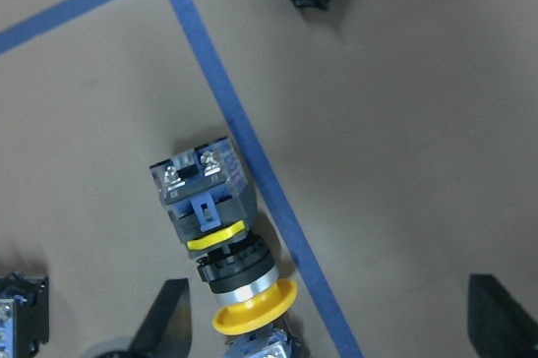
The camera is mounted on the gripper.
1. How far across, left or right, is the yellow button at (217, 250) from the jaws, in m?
left by 0.043 meters
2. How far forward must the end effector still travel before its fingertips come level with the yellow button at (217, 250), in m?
0.033 meters
